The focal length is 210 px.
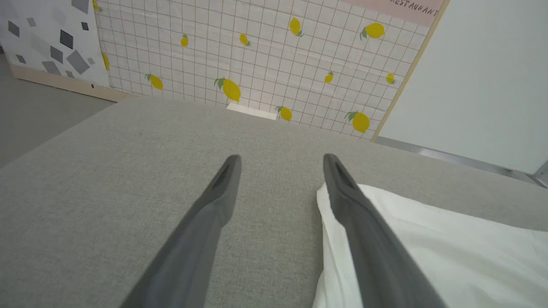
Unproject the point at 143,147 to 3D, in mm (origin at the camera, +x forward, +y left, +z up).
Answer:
(293, 180, -1)

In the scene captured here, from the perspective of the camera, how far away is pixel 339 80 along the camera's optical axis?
2.829 feet

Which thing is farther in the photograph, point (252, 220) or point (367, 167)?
point (367, 167)

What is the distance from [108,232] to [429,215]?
36.6 cm

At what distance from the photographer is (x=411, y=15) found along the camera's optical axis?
718 millimetres

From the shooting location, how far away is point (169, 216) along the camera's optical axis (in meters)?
0.21

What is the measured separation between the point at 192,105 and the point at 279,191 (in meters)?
0.27

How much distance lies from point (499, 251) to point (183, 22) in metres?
1.03

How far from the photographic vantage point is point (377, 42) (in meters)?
0.77

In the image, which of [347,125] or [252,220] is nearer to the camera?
[252,220]

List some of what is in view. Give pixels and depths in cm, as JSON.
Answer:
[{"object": "garment", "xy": [449, 252], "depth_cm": 22.5}]

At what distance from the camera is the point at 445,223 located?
0.26 metres

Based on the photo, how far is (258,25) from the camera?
783mm

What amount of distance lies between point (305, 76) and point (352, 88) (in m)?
0.20

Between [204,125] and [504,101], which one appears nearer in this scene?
[204,125]

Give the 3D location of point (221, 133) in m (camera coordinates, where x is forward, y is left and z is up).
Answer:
(0.357, 0.087, 0.023)

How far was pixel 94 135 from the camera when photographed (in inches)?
11.73

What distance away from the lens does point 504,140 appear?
1.10m
